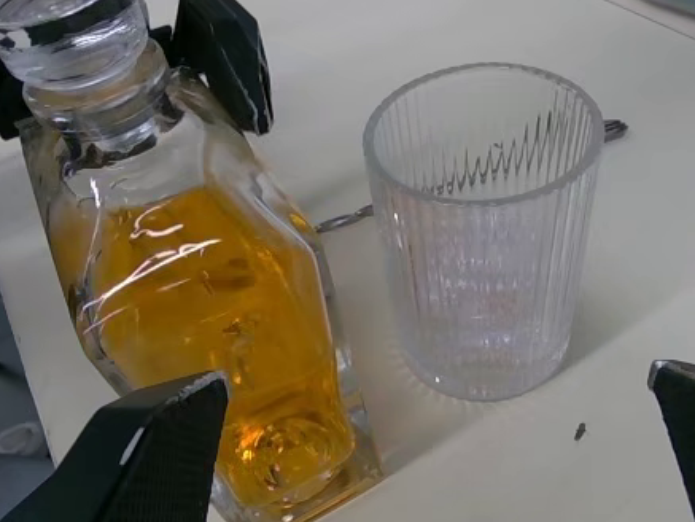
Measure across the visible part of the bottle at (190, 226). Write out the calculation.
Real span ≈ 5.2 cm
Edges: (67, 298), (271, 180)
Apparent span = √((271 - 67)² + (298 - 180)²) = 236 px
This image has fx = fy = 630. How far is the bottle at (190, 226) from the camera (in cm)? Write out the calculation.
Depth = focal length × real span / apparent span = 630 × 5.2 / 236 = 13.9 cm
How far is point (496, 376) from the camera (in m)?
0.22
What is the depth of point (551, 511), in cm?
20.0
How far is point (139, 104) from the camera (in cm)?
12.6
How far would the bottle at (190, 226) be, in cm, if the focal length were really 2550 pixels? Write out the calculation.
Depth = focal length × real span / apparent span = 2550 × 5.2 / 236 = 56.2 cm
